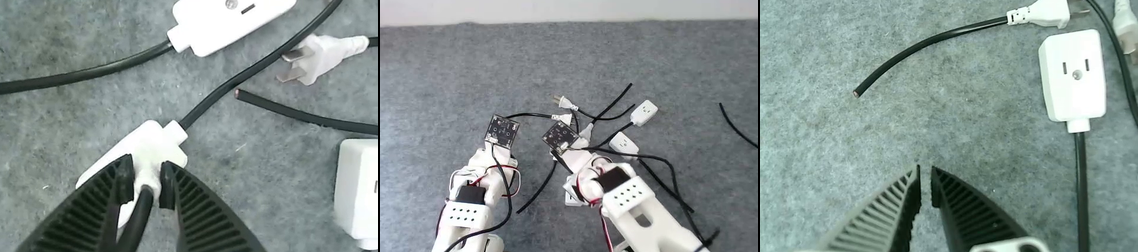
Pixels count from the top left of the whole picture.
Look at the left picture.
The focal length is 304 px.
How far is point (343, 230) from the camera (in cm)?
16.4
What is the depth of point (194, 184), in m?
0.113
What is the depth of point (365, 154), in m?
0.144
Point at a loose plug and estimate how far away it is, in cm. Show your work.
Pixel: (317, 57)
Edges: (279, 79), (346, 37)
Apparent span = sqrt((346 - 279)**2 + (79 - 37)**2) = 79 px
Actual span ~ 3.9 cm
Depth = focal length * actual span / apparent span = 304 * 3.9 / 79 = 15.0 cm
